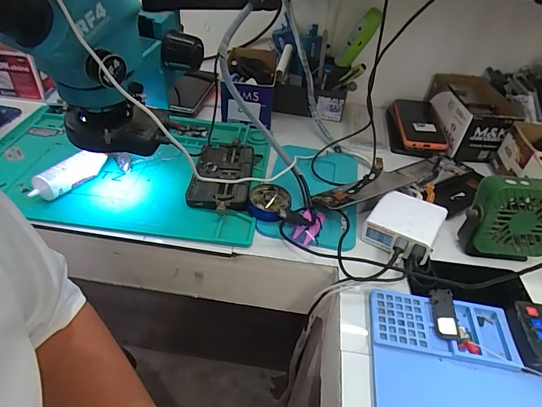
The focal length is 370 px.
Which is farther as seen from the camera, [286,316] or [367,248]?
[286,316]

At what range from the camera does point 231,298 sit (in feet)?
1.76

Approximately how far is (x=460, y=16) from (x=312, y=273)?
0.58 metres

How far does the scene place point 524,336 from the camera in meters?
0.38

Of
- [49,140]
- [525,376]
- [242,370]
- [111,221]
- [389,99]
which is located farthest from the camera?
[242,370]

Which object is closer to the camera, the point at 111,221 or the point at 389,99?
the point at 111,221

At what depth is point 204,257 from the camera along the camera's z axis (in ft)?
1.58

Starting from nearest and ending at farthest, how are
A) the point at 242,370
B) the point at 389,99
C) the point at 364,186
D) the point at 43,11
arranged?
the point at 43,11 → the point at 364,186 → the point at 389,99 → the point at 242,370

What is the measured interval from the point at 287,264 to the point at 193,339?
0.86 meters

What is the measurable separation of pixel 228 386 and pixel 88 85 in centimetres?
95.7

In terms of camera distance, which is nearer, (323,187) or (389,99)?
(323,187)

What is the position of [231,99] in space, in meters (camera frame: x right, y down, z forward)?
(-0.069, -0.180, 0.638)

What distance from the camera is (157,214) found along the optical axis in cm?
51.1

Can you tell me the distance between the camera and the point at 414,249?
1.477 feet

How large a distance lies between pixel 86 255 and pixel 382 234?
1.326 ft

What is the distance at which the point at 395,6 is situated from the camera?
530 millimetres

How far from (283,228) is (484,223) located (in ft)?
0.84

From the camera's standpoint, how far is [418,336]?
0.40m

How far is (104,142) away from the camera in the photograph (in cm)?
42.7

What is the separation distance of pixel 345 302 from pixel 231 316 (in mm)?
855

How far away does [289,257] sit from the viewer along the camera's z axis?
0.47 metres

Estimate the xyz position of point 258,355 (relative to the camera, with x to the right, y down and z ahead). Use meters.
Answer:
(-0.040, 0.482, 1.173)

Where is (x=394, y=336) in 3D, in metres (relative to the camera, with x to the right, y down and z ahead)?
(0.131, 0.141, 0.393)
